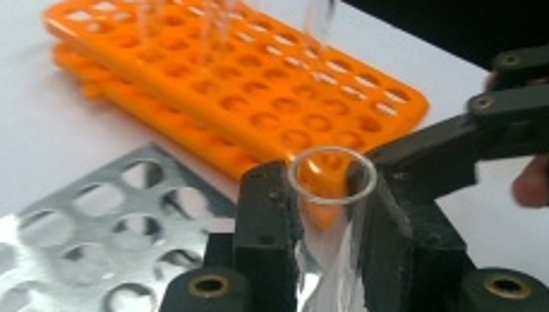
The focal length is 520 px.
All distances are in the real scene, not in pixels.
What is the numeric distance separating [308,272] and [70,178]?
253 millimetres

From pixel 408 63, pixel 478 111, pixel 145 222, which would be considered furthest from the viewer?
pixel 408 63

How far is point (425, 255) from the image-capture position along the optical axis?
0.076 meters

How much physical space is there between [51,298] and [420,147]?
0.128 m

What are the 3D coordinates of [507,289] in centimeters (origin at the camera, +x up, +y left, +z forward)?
(-1.9, -3.2, 7.1)

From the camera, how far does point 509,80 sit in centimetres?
17.1

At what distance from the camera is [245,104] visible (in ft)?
1.035

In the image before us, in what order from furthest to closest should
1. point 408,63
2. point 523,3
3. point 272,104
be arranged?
point 523,3, point 408,63, point 272,104

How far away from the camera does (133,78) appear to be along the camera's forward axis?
32.8cm

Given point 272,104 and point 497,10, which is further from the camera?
point 497,10

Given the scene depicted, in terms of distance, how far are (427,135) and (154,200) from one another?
112 mm

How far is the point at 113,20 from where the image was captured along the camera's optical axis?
0.361 metres

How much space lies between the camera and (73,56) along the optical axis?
367 mm

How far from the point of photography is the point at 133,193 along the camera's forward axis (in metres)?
0.212

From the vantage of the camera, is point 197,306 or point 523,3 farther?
point 523,3

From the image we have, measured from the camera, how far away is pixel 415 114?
33.5 cm

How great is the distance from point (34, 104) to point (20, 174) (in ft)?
0.225

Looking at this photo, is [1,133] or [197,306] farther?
[1,133]

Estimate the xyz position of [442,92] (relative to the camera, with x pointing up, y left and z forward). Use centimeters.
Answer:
(5.4, -14.4, 45.3)

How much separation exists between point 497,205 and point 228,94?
0.644 feet

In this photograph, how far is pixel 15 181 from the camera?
0.301m

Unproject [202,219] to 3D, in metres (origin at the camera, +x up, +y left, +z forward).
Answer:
(-0.026, 0.029, 0.207)

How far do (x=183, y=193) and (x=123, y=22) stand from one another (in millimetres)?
189
